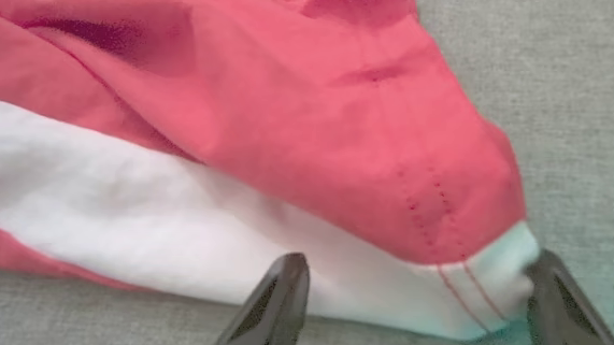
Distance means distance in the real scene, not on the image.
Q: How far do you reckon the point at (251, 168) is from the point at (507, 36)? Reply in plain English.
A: Straight-line distance, the point at (251, 168) to the point at (507, 36): 9.3 centimetres.
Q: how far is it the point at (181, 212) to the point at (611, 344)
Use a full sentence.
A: The actual distance between the point at (181, 212) and the point at (611, 344) is close to 10.0 centimetres.
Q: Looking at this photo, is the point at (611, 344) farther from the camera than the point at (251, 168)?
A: No
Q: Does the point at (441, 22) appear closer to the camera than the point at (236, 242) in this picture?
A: No
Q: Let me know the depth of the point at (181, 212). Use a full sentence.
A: By my estimate, the point at (181, 212) is 13.5 centimetres from the camera.
